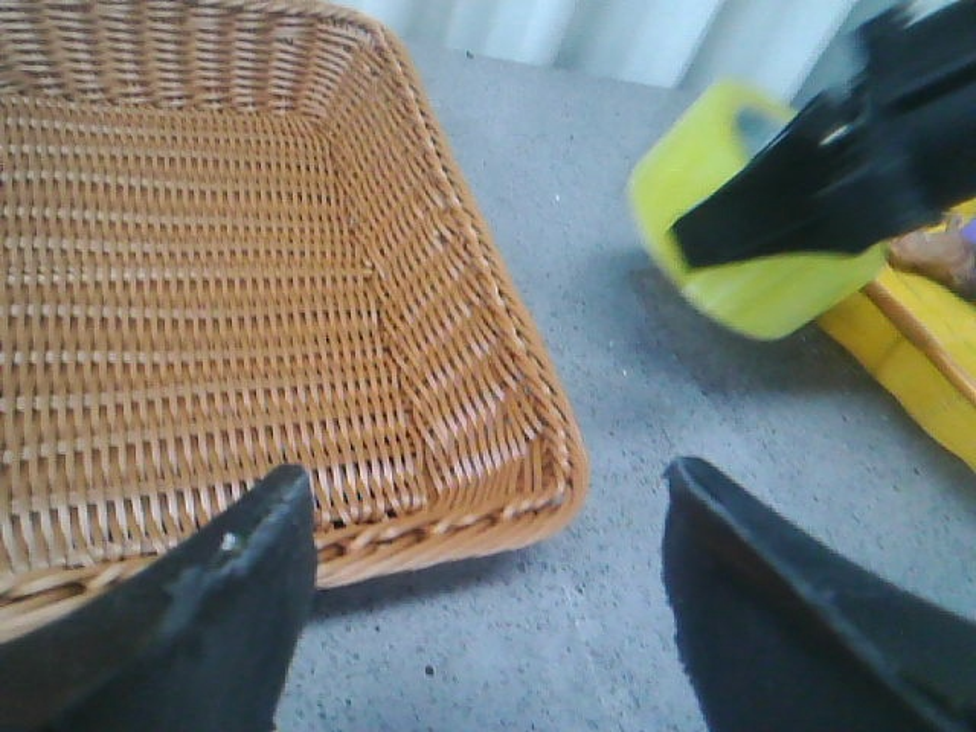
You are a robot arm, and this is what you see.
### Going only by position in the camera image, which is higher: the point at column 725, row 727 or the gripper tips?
The gripper tips are higher in the camera image.

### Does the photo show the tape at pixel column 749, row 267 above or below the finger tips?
The tape at pixel column 749, row 267 appears above the finger tips in the photo.

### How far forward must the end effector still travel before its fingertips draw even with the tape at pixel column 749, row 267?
About 19.9 centimeters along the axis.

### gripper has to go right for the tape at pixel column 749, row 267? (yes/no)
yes

